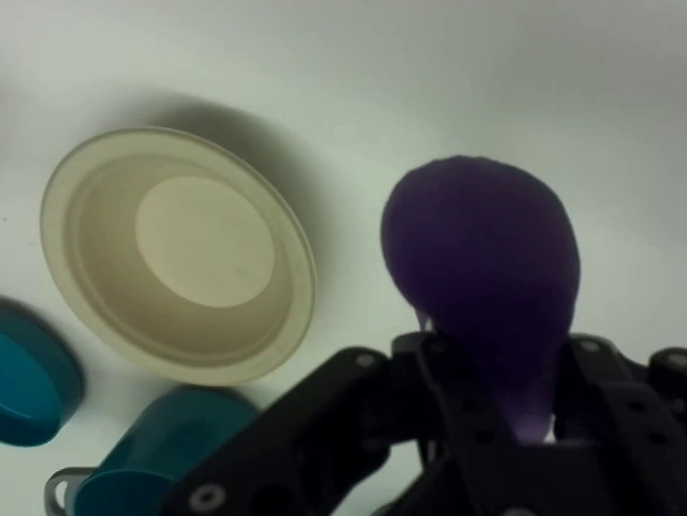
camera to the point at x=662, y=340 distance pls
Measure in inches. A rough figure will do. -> 11
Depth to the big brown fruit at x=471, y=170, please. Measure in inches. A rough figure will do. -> Not in the image.
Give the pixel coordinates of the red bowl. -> Not in view.
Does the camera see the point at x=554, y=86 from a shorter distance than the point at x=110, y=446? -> Yes.
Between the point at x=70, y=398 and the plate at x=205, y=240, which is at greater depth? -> point at x=70, y=398
